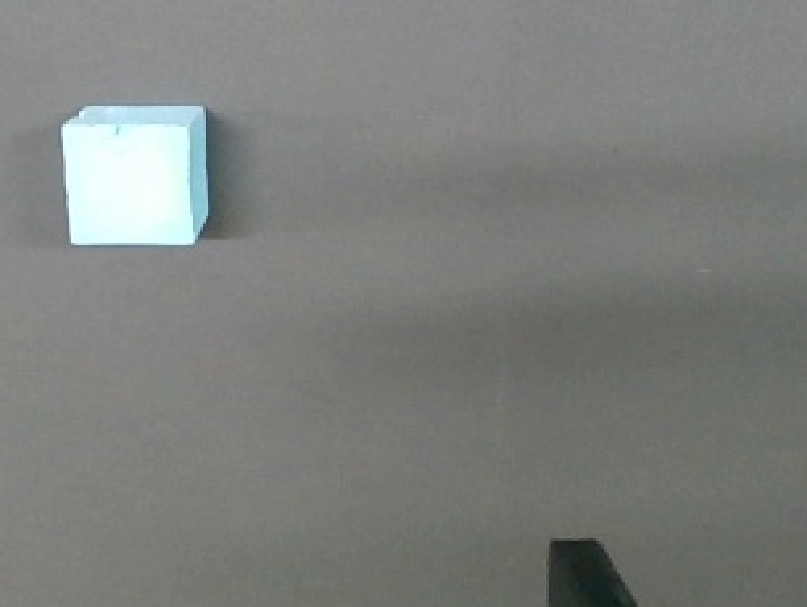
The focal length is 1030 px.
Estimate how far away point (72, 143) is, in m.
0.480
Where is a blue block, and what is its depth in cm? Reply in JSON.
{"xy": [133, 157], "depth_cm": 47.8}
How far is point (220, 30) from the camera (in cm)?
52.2
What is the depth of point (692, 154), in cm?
53.3
